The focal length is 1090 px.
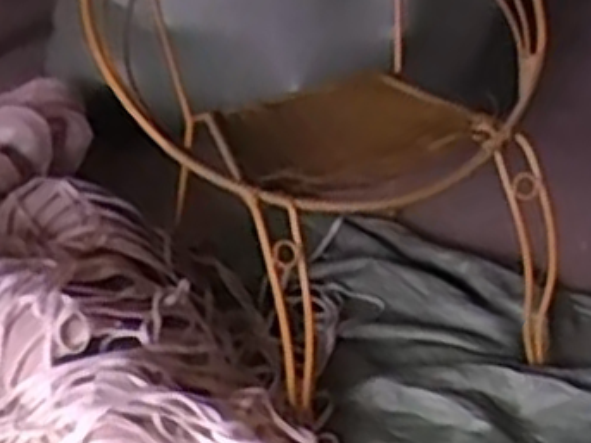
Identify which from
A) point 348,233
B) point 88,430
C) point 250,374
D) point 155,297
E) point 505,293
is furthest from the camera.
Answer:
point 348,233

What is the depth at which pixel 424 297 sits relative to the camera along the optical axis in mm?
1612

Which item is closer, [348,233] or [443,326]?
[443,326]

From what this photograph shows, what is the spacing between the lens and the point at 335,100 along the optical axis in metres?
1.512

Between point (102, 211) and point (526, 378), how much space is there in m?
0.630

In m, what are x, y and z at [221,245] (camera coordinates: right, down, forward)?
(-0.112, 0.037, 1.646)

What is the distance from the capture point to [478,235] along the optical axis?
1.723 m

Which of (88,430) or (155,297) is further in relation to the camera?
(155,297)

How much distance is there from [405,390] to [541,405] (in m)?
0.174

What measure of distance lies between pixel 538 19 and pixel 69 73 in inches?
36.43

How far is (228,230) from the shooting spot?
162.6cm

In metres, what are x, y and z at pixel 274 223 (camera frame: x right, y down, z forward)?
(-0.023, 0.002, 1.230)

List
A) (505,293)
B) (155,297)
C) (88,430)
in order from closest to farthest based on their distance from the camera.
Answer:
(88,430)
(155,297)
(505,293)

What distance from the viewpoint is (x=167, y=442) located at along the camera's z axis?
3.794 ft

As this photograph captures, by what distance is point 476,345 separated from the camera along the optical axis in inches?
59.50

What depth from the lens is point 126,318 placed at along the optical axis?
4.032 ft

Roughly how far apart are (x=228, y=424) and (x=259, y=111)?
47.6cm

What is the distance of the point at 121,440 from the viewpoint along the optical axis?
1.133 metres

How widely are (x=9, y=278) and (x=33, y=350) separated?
0.090m

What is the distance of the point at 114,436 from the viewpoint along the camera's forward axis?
44.48 inches

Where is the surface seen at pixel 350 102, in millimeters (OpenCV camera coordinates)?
(77, -165, 1515)

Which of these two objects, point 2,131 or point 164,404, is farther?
point 2,131

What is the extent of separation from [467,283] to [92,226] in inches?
22.43
